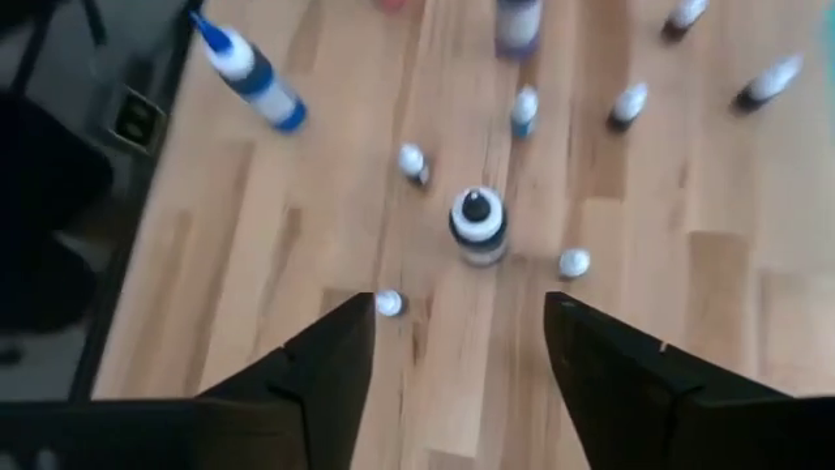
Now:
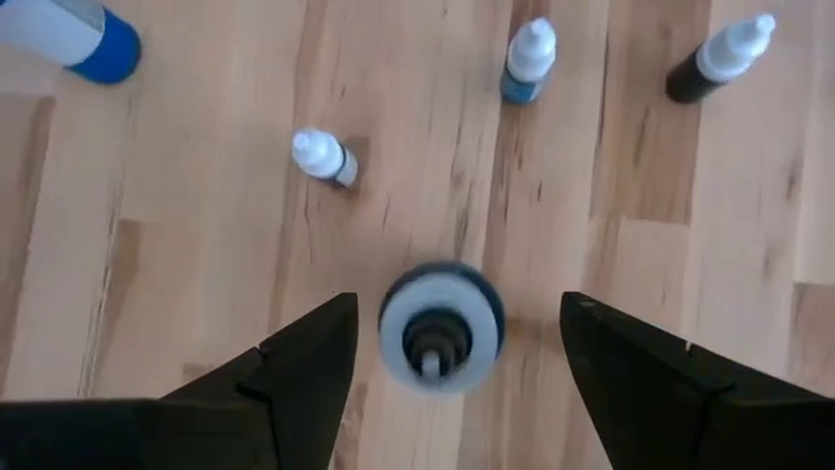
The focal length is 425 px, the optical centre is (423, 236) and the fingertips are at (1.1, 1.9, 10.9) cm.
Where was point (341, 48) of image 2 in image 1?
[419, 107]
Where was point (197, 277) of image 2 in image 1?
[333, 236]
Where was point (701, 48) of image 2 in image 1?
[615, 104]
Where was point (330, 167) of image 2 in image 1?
[417, 168]
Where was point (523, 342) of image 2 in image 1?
[527, 271]
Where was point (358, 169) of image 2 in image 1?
[429, 173]
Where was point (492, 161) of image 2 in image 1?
[506, 167]
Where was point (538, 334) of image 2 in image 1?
[536, 266]
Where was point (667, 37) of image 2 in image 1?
[603, 100]
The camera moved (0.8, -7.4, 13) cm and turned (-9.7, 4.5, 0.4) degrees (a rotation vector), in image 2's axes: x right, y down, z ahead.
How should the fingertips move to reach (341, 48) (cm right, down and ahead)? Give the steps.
In image 1: (419, 107)
Lens distortion: small
Without the rotation = (419, 107) rotated by (9.7, -4.5, -0.4) degrees = (383, 23)
Parallax in x = 383 - 341 = 42 px
Pixels from centre = 383 - 423 = -40 px
Depth = (focal length * move right - pixels from centre * move ahead) / parallax = (425 * 0.8 - (-40) * 13) / 42 = (340 - (-520)) / 42 = 860 / 42 = 20.5 cm
Right of the camera = (x - centre x) * depth / focal length = (341 - 423) * 20.5 / 425 = -4.0 cm
Down from the camera = (y - centre y) * depth / focal length = (48 - 236) * 20.5 / 425 = -9.1 cm
From the fingertips = (right, down, depth) - fingertips = (-4.0, -9.1, 20.5) - (1.1, 1.9, 10.9) = (-5.1, -11.0, 9.6) cm
If I closed now, would that point be between the fingertips? no
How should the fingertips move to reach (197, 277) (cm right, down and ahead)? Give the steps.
In image 1: (333, 236)
Lens distortion: small
Without the rotation = (333, 236) rotated by (9.7, -4.5, -0.4) degrees = (296, 163)
Parallax in y = 163 - 277 = -114 px
Pixels from centre = 163 - 236 = -73 px
Depth = (focal length * move down - pixels from centre * move ahead) / parallax = (425 * (-7.4) - (-73) * 13) / (-114) = (-3145 - (-949)) / (-114) = -2196 / (-114) = 19.3 cm
Right of the camera = (x - centre x) * depth / focal length = (197 - 423) * 19.3 / 425 = -10.3 cm
Down from the camera = (y - centre y) * depth / focal length = (277 - 236) * 19.3 / 425 = 1.9 cm
From the fingertips = (right, down, depth) - fingertips = (-10.3, 1.9, 19.3) - (1.1, 1.9, 10.9) = (-11.4, 0.0, 8.4) cm
If I closed now, would that point be between the fingertips? no
